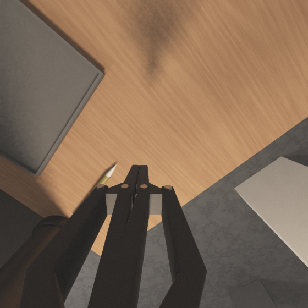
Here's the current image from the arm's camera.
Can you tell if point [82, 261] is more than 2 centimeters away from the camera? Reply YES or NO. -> YES
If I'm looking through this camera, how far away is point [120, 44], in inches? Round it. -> 7 inches
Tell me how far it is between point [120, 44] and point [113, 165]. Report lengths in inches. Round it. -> 7 inches
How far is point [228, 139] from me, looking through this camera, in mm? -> 232 millimeters
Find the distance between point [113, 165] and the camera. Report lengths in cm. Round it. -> 25 centimeters
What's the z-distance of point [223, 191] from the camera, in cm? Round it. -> 131 centimeters
